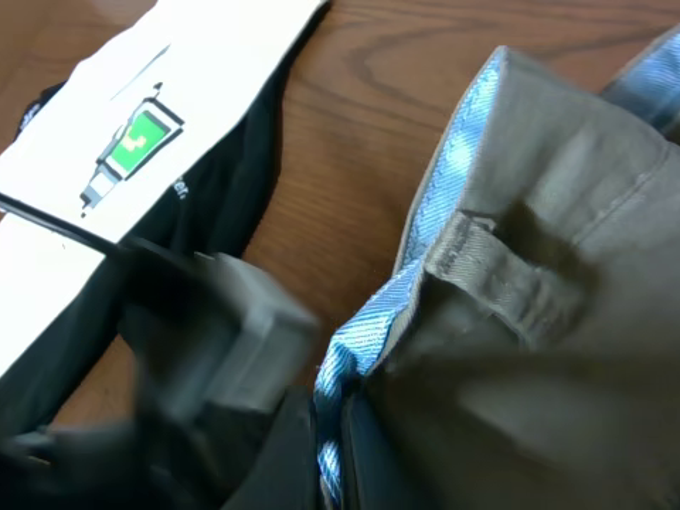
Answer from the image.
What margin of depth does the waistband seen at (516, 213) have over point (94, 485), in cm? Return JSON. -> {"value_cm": 3.7}
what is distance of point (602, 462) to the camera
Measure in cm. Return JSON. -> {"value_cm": 18.3}
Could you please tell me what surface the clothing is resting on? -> A brown wood-grain surface
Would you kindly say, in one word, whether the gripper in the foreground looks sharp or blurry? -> Blurry
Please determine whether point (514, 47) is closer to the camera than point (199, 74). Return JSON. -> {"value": true}
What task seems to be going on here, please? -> Handling or folding clothes
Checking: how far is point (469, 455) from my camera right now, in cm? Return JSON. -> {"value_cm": 20.5}
